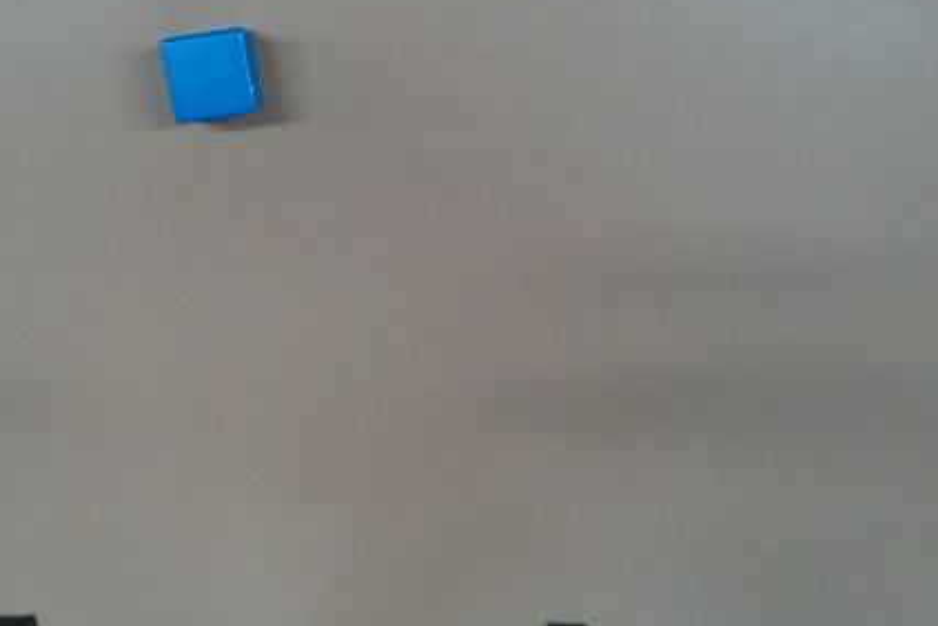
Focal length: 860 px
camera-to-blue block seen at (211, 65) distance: 0.507m
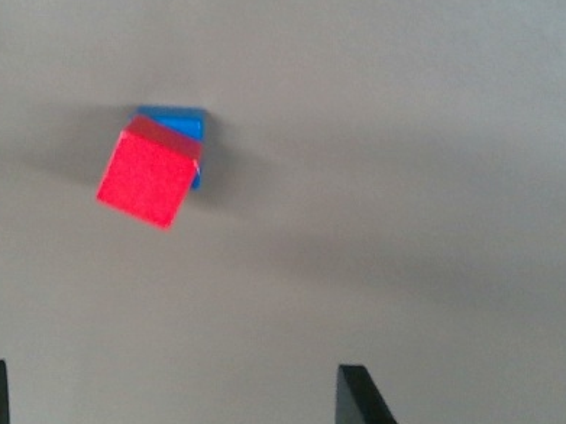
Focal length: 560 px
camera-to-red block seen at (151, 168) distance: 0.334m
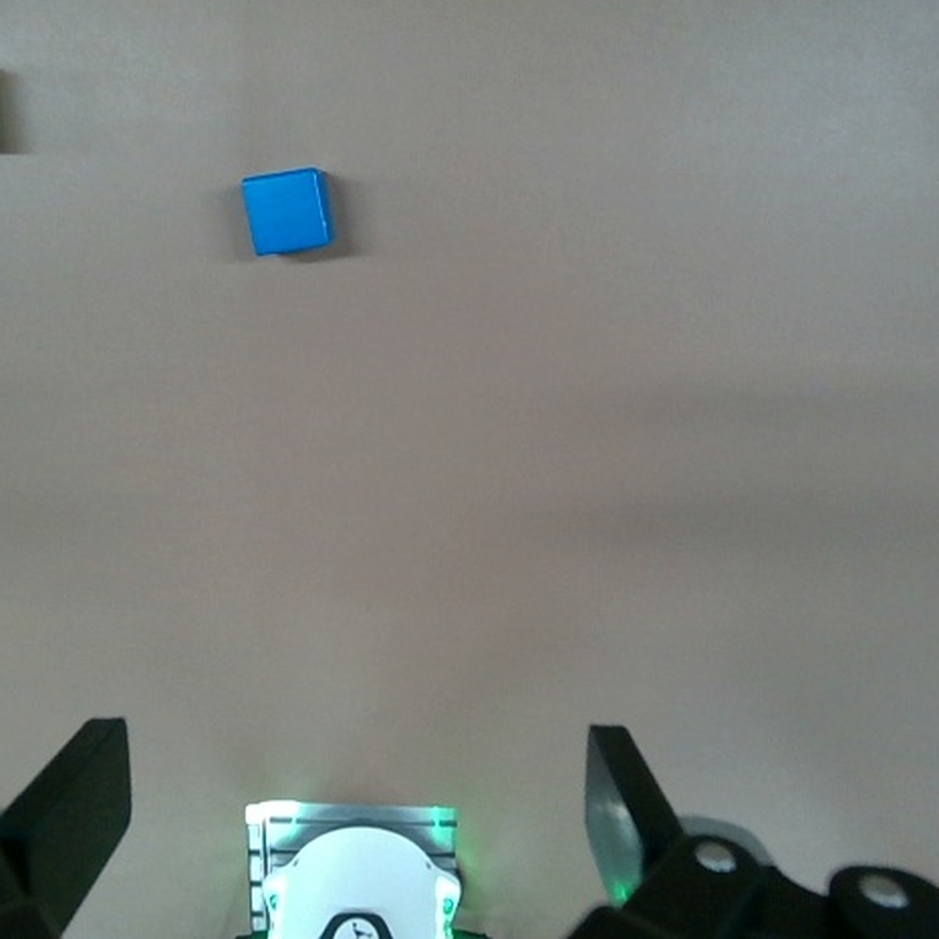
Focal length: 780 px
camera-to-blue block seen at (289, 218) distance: 0.510m
